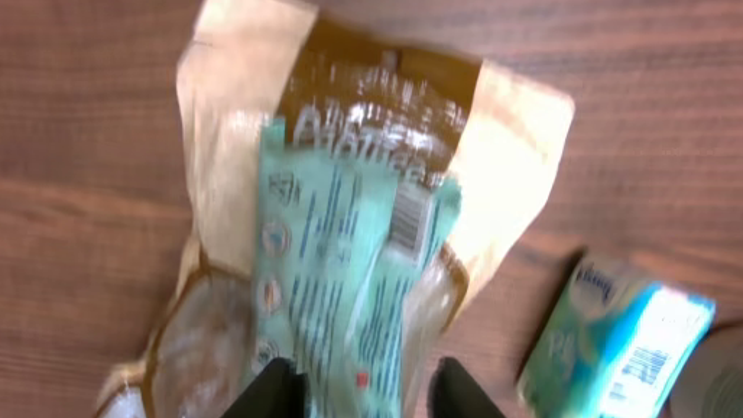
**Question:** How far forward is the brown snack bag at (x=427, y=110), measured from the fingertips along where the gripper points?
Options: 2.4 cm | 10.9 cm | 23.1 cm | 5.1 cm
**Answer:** 10.9 cm

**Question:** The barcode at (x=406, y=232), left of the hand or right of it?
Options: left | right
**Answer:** right

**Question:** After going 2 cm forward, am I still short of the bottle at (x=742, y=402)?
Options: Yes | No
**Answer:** Yes

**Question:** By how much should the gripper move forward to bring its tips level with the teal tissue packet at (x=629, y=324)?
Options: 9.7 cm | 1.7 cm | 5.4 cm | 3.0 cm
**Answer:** 5.4 cm

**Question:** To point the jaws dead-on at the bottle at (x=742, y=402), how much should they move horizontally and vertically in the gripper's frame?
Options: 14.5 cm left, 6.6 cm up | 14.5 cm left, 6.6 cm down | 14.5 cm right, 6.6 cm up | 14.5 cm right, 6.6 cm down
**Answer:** 14.5 cm right, 6.6 cm down

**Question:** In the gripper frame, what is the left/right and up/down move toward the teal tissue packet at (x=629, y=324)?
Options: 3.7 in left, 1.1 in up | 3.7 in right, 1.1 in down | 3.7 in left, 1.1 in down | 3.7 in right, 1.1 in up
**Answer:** 3.7 in right, 1.1 in down

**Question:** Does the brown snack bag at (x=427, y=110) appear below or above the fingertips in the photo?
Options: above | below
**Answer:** above

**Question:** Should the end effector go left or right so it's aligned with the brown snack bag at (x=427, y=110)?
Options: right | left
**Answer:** right

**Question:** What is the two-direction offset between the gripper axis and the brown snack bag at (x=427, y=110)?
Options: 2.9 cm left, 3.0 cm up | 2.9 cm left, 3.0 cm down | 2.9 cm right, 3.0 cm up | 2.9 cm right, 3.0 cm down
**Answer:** 2.9 cm right, 3.0 cm up

